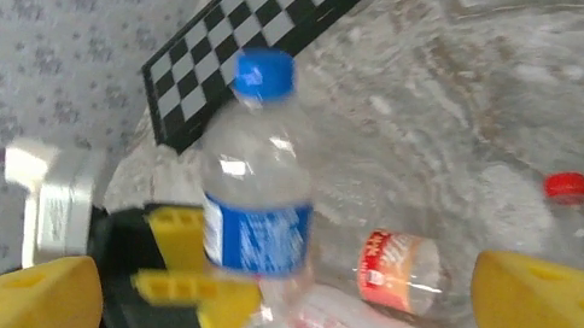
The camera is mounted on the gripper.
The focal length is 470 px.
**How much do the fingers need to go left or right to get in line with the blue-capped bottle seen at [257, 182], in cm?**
1.2 cm left.

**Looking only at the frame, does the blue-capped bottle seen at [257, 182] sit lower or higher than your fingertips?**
Higher.

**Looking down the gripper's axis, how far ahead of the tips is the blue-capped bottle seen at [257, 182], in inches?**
About 4.9 in.

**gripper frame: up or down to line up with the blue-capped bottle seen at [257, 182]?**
Down.

